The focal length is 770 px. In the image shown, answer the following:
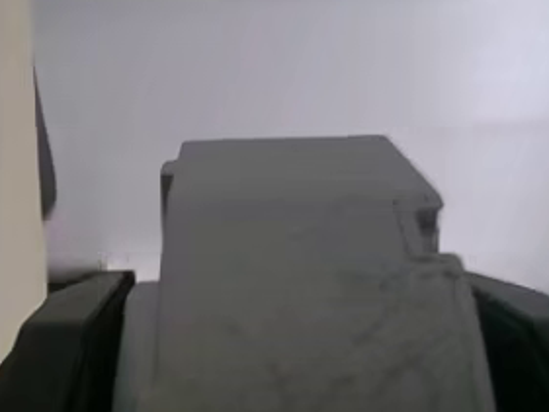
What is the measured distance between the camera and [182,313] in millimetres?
76

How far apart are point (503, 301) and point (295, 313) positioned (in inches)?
0.87

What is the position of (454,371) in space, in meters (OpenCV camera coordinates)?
(0.016, 0.015, 0.071)

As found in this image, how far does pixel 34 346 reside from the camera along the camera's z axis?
2.93 inches

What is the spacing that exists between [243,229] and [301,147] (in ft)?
0.078

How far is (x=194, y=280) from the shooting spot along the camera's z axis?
79 millimetres

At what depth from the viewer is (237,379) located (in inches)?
2.74

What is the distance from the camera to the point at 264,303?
76mm

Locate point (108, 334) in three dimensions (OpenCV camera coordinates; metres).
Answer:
(-0.018, 0.014, 0.081)

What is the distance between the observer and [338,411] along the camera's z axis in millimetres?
68

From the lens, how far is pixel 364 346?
7.3cm

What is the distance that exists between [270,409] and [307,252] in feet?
0.064

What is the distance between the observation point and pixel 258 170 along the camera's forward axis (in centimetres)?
9.7

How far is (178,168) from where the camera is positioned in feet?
0.329

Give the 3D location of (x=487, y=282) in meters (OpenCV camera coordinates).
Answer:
(0.024, 0.008, 0.087)

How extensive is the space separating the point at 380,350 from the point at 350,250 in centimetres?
1.3
